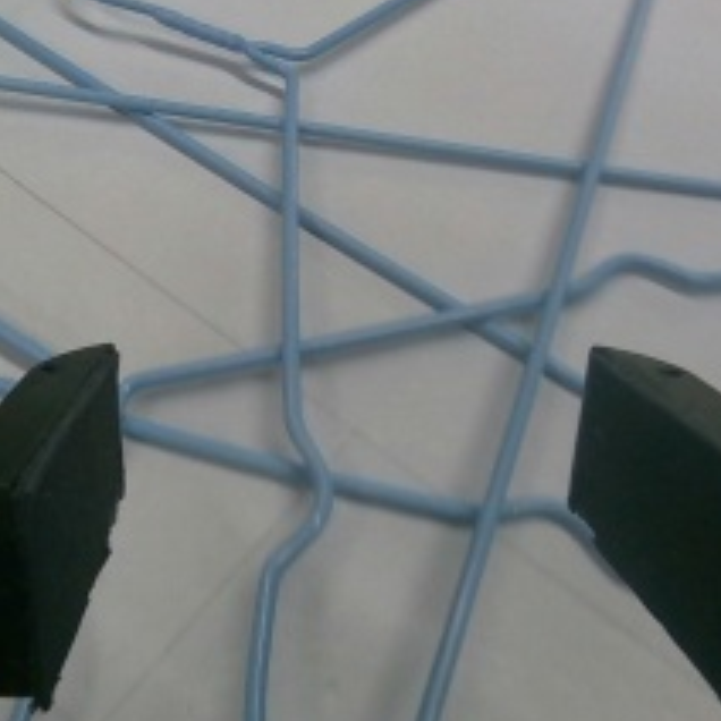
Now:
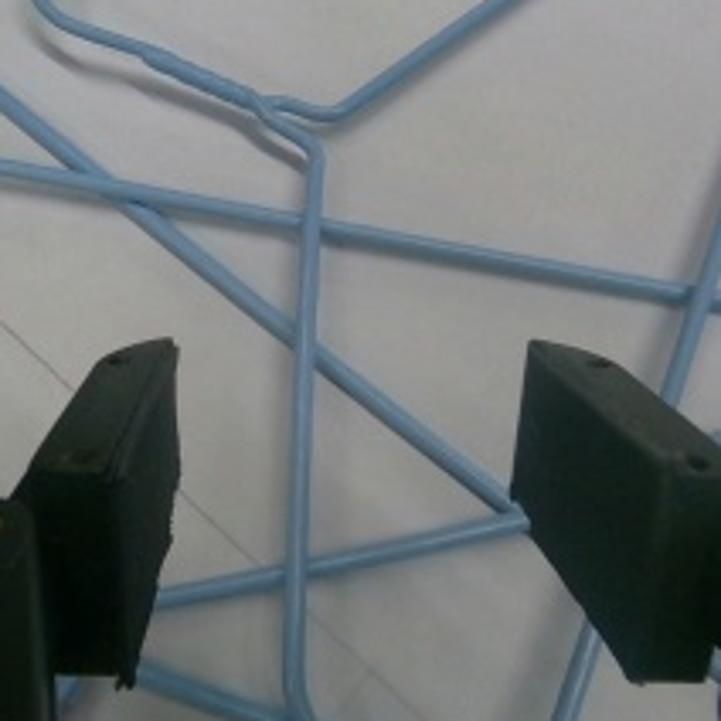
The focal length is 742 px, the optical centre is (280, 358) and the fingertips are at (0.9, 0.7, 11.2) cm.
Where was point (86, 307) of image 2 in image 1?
[110, 189]
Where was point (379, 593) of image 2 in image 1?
[357, 376]
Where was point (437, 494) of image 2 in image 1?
[398, 306]
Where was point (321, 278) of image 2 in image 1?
[300, 163]
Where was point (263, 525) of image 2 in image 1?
[257, 329]
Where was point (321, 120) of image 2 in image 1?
[295, 59]
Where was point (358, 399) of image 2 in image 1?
[334, 244]
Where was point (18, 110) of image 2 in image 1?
[50, 57]
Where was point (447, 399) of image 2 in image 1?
[405, 240]
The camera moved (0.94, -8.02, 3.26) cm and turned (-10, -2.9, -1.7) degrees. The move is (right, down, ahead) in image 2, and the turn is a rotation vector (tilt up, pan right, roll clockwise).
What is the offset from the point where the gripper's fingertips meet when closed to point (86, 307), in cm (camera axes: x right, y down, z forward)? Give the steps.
In image 1: (110, 189)
Lens distortion: small
Corrected for the turn = (110, 189) rotated by (10, 2.9, 1.7) degrees = (148, 43)
Disparity in y = 43 - 307 = -264 px
Pixels from centre = 43 - 358 = -315 px
Depth = (focal length × move down - pixels from centre × move ahead) / disparity = (742 × (-8.02) - (-315) × 3.26) / (-264) = (-5950.84 - (-1026.9)) / (-264) = -4923.94 / (-264) = 18.7 cm
Right of the camera = (x - centre x) × depth / focal length = (86 - 280) × 18.7 / 742 = -4.9 cm
Down from the camera = (y - centre y) × depth / focal length = (307 - 358) × 18.7 / 742 = -1.3 cm
From the fingertips = (right, down, depth) - fingertips = (-4.9, -1.3, 18.7) - (0.9, 0.7, 11.2) = (-5.8, -2.0, 7.5) cm
Between the fingers? no
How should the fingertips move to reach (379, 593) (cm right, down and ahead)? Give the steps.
In image 1: (357, 376)
Lens distortion: small
Corrected for the turn = (357, 376) rotated by (10, 2.9, 1.7) degrees = (398, 248)
Disparity in y = 248 - 593 = -345 px
Pixels from centre = 248 - 358 = -110 px
Depth = (focal length × move down - pixels from centre × move ahead) / disparity = (742 × (-8.02) - (-110) × 3.26) / (-345) = (-5950.84 - (-358.6)) / (-345) = -5592.24 / (-345) = 16.2 cm
Right of the camera = (x - centre x) × depth / focal length = (379 - 280) × 16.2 / 742 = 2.2 cm
Down from the camera = (y - centre y) × depth / focal length = (593 - 358) × 16.2 / 742 = 5.1 cm
From the fingertips = (right, down, depth) - fingertips = (2.2, 5.1, 16.2) - (0.9, 0.7, 11.2) = (1.3, 4.4, 5.0) cm
Between the fingers? no
